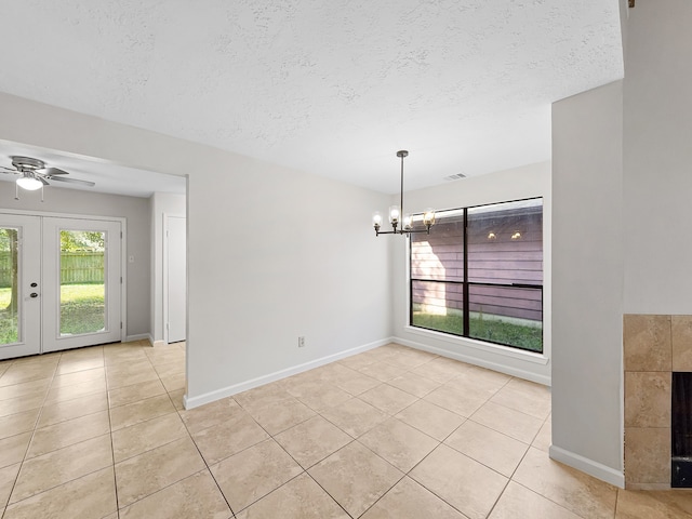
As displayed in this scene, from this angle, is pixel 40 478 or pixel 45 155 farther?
pixel 45 155

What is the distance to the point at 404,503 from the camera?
5.62 feet

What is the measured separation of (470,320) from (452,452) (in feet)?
7.57

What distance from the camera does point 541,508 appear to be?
1672 millimetres

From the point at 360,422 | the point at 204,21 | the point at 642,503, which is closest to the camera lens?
the point at 204,21

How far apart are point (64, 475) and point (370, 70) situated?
3.43 metres

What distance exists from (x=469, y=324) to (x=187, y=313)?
12.3 ft

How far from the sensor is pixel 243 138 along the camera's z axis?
109 inches

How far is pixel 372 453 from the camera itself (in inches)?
84.7

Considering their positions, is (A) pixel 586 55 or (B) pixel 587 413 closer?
(A) pixel 586 55

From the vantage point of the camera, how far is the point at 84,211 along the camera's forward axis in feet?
15.4

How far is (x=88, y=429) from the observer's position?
2414mm

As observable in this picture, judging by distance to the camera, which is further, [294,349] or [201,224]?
[294,349]

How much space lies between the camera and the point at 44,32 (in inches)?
58.0

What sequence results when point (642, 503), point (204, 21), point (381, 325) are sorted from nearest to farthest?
point (204, 21) < point (642, 503) < point (381, 325)

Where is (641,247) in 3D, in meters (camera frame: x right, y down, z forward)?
(2.09, -0.09, 1.94)

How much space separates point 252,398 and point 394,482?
1.76m

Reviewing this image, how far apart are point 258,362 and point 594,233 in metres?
3.42

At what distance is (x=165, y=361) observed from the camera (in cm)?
406

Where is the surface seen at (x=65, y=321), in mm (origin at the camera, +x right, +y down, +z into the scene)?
(-4622, 1024, 4527)

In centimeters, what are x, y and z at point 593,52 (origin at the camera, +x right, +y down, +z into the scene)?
(143, -120, 159)

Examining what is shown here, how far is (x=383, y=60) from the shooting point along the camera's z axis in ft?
5.42

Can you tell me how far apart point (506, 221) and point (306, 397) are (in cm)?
346
